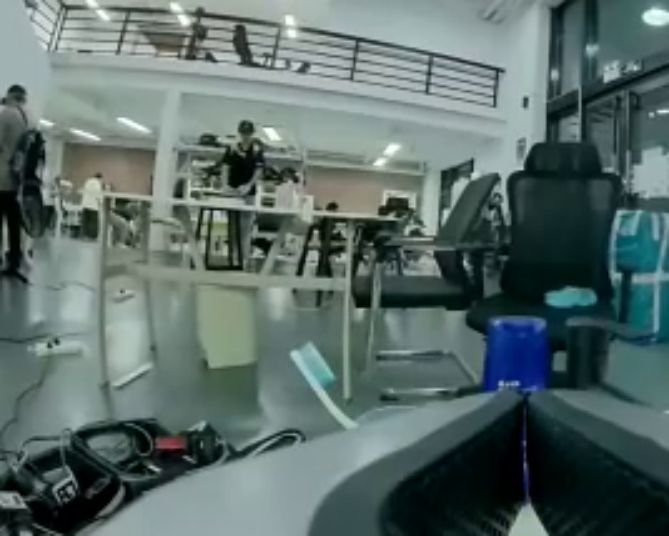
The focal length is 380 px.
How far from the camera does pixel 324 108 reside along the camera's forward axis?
5.425 metres

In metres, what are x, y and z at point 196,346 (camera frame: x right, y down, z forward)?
(-0.722, 0.406, 2.134)

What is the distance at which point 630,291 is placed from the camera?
101.9cm

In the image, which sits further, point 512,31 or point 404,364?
point 512,31

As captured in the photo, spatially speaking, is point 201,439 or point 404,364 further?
point 404,364

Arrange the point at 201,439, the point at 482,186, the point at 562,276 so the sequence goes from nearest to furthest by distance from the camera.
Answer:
1. the point at 201,439
2. the point at 562,276
3. the point at 482,186

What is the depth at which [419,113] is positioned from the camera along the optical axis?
5.514 m

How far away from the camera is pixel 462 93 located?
227.86 inches

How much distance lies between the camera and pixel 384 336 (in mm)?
2504

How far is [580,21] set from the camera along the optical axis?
12.901 ft

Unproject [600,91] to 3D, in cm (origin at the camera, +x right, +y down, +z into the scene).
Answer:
(302.6, -215.4, 343.3)

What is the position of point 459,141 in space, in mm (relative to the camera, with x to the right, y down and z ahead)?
(2077, -2233, 6216)

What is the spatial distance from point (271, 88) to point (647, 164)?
5.026m

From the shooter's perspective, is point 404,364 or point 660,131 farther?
point 660,131

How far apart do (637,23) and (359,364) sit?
467.2 cm

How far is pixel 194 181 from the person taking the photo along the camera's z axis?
18.892 feet

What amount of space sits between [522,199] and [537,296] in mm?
435

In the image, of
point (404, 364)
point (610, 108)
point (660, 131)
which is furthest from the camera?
point (610, 108)

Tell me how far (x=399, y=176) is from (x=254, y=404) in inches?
288.99

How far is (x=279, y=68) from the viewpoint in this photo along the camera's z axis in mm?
5501

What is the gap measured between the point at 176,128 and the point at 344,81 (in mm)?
2493

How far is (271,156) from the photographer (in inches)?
223.11

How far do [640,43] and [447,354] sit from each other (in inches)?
162.41
